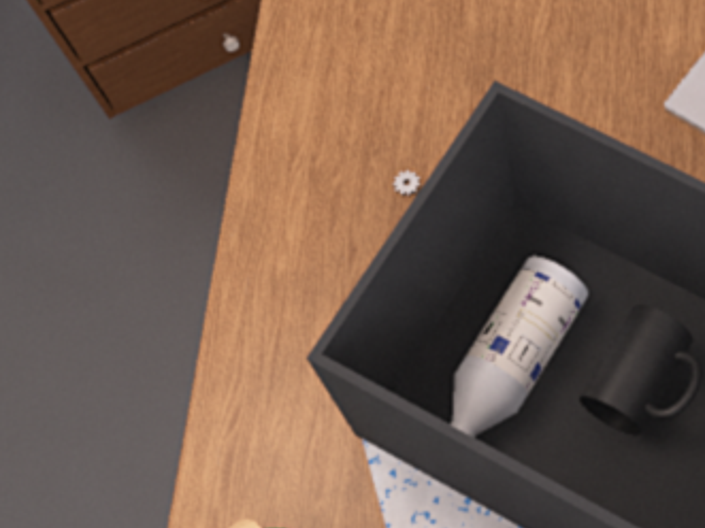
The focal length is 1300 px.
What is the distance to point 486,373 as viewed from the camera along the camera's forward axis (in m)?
1.21

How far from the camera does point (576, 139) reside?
44.93 inches

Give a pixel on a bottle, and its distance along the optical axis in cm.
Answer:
(516, 345), 121.2 cm

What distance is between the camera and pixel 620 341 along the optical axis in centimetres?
120.5

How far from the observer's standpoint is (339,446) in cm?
127.9

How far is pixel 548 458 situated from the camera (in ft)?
4.04
